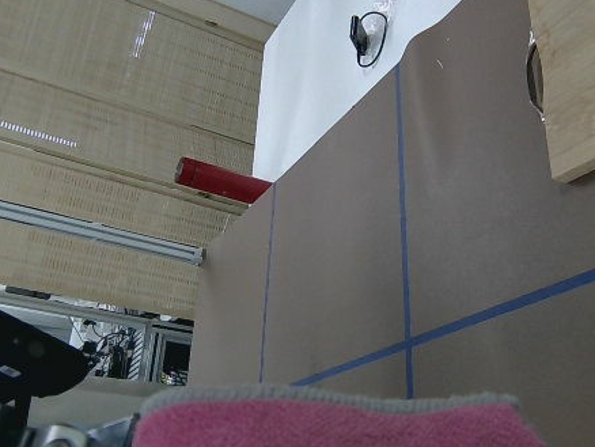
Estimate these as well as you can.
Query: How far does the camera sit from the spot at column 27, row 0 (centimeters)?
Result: It's roughly 220.2 cm from the lens.
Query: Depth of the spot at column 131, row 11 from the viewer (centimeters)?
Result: Roughly 235.7 cm.
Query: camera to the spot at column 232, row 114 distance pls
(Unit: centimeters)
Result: Looks like 243.9 cm.
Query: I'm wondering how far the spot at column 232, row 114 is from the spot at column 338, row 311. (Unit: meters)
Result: Somewhere around 1.700 m.
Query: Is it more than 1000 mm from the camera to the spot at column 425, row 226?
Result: no
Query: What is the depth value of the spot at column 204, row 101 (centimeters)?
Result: Somewhere near 240.0 cm.
